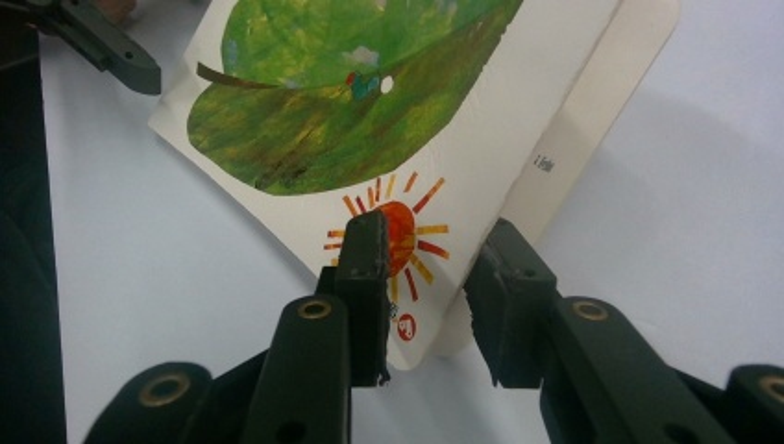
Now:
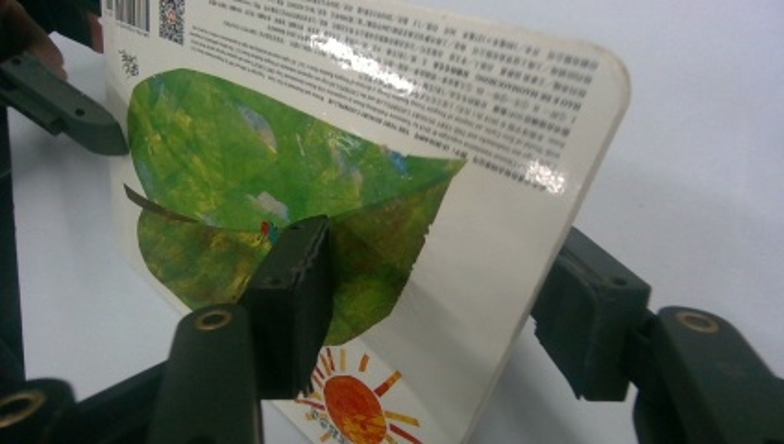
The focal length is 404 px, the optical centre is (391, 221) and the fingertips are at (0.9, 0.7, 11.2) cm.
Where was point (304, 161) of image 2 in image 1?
[407, 11]
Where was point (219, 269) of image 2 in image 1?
[284, 127]
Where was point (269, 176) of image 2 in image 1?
[369, 32]
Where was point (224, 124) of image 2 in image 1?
out of view
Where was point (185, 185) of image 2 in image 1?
[277, 56]
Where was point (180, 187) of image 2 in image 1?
[270, 58]
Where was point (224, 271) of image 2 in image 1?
[290, 128]
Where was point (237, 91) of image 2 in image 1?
out of view
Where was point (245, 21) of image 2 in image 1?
out of view
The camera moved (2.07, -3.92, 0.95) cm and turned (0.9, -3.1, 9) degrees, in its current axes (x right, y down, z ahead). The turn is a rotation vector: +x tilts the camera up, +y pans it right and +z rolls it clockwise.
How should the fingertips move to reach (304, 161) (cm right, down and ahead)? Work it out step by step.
In image 1: (407, 11)
Lens distortion: small
Without the rotation = (407, 11) rotated by (-0.9, 3.1, -9) degrees = (396, 17)
Disparity in y = 17 - 161 = -144 px
Pixels from centre = 17 - 221 = -204 px
Depth = (focal length * move down - pixels from centre * move ahead) / disparity = (404 * (-3.92) - (-204) * 0.95) / (-144) = (-1583.68 - (-193.8)) / (-144) = -1389.88 / (-144) = 9.7 cm
Right of the camera = (x - centre x) * depth / focal length = (304 - 391) * 9.7 / 404 = -2.1 cm
Down from the camera = (y - centre y) * depth / focal length = (161 - 221) * 9.7 / 404 = -1.4 cm
Offset = (right, down, depth) - fingertips = (-2.1, -1.4, 9.7) - (0.9, 0.7, 11.2) = (-3.0, -2.1, -1.5) cm
Between the fingers? no
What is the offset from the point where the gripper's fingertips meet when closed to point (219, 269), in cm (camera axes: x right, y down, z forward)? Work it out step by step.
In image 1: (284, 127)
Lens distortion: small
Without the rotation = (284, 127) rotated by (-0.9, 3.1, -9) degrees = (295, 151)
Disparity in y = 151 - 269 = -118 px
Pixels from centre = 151 - 221 = -70 px
Depth = (focal length * move down - pixels from centre * move ahead) / disparity = (404 * (-3.92) - (-70) * 0.95) / (-118) = (-1583.68 - (-66.5)) / (-118) = -1517.18 / (-118) = 12.9 cm
Right of the camera = (x - centre x) * depth / focal length = (219 - 391) * 12.9 / 404 = -5.5 cm
Down from the camera = (y - centre y) * depth / focal length = (269 - 221) * 12.9 / 404 = 1.5 cm
Offset = (right, down, depth) - fingertips = (-5.5, 1.5, 12.9) - (0.9, 0.7, 11.2) = (-6.4, 0.8, 1.7) cm
Between the fingers? no
